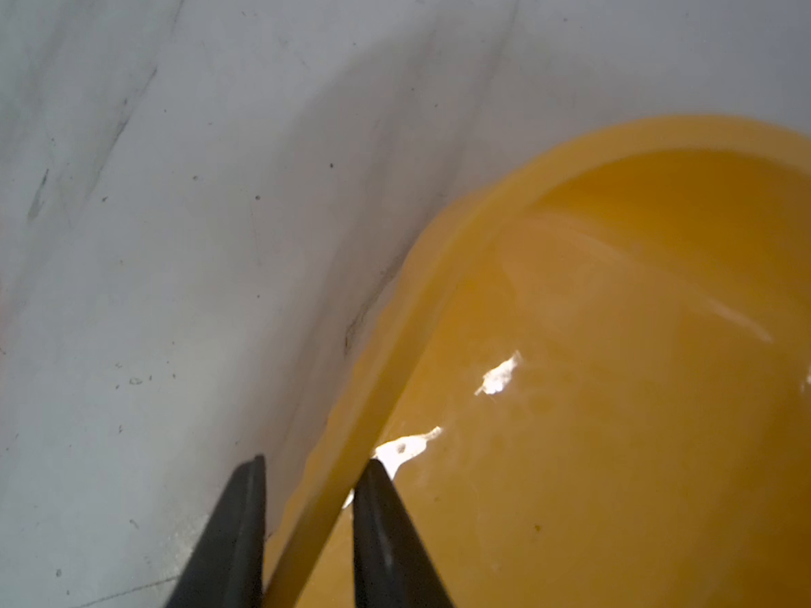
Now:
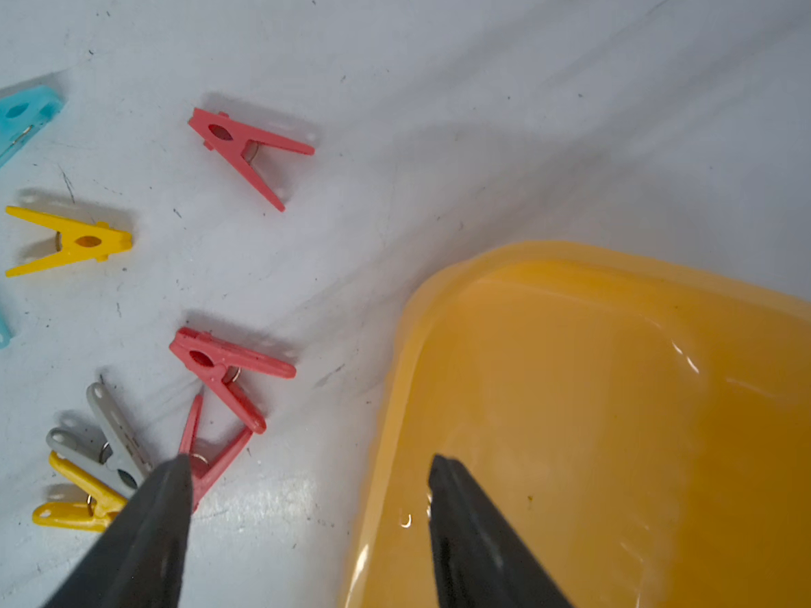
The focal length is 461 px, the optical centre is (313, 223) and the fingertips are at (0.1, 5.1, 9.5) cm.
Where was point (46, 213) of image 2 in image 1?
out of view
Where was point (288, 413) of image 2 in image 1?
[21, 276]
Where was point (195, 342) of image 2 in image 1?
out of view
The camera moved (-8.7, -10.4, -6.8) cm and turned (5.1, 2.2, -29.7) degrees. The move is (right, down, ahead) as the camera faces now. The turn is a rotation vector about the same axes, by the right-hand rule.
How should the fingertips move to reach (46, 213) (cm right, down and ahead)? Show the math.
Match in image 1: out of view, so can't triangulate
Estimated depth: about 20.7 cm
Right of the camera = (x - centre x) * depth / focal length = (46 - 313) * 20.7 / 461 = -12.0 cm
Down from the camera = (y - centre y) * depth / focal length = (213 - 223) * 20.7 / 461 = -0.4 cm
From the fingertips = (right, down, depth) - fingertips = (-12.0, -0.4, 20.7) - (0.1, 5.1, 9.5) = (-12.1, -5.5, 11.2) cm
Between the fingers? no
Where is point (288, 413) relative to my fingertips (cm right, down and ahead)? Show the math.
Match in image 1: (21, 276)
Lens distortion: small
Corrected for the turn = (21, 276) rotated by (-5.1, -2.2, 29.7) degrees = (-2, 157)
Shift in x = -2 - 288 = -290 px
Pixels from centre = -2 - 313 = -315 px
Depth = (focal length * move right - pixels from centre * move ahead) / shift = (461 * (-8.7) - (-315) * (-6.8)) / (-290) = (-4010.7 - 2142) / (-290) = -6152.7 / (-290) = 21.2 cm
Right of the camera: about -1.1 cm
Down from the camera: about 8.2 cm
From the fingertips = (right, down, depth) - fingertips = (-1.1, 8.2, 21.2) - (0.1, 5.1, 9.5) = (-1.2, 3.1, 11.7) cm
Between the fingers? no
